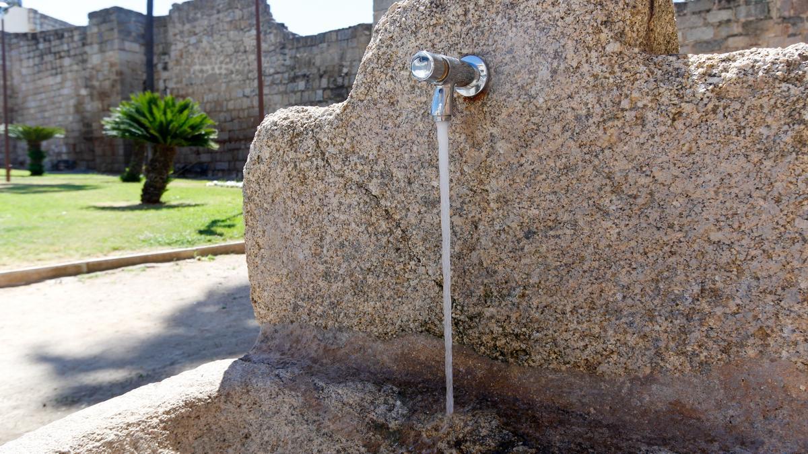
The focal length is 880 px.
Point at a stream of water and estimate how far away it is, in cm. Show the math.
Position in the image: (447, 257)
Opposite edges: (442, 121), (449, 414)
Size in pixels = √((449 - 442)² + (414 - 121)²) = 293 px
True size ≈ 31.0 cm
Distance = focal length · true size / size in pixels = 880 · 31.0 / 293 = 93.1 cm
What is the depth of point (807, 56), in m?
0.793
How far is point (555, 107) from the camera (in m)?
0.904
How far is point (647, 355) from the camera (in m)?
0.877
